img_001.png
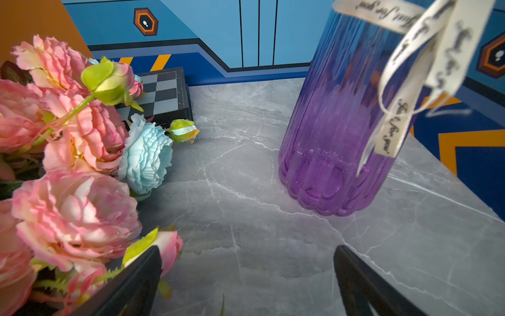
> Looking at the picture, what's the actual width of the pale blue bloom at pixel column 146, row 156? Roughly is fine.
approximately 48 millimetres
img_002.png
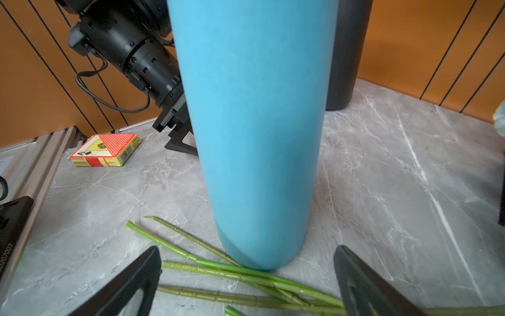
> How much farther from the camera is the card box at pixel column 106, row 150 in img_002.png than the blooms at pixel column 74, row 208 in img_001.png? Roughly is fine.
211 millimetres
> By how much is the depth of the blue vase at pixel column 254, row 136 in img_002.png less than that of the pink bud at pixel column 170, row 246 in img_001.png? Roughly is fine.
21 millimetres
